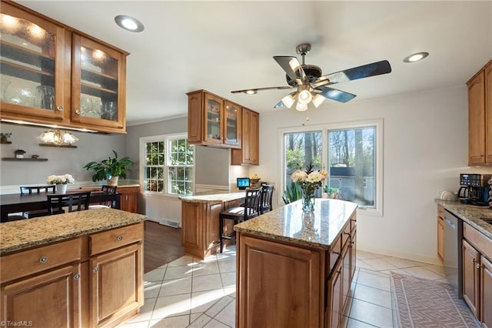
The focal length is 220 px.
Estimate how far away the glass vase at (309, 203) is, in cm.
221.5
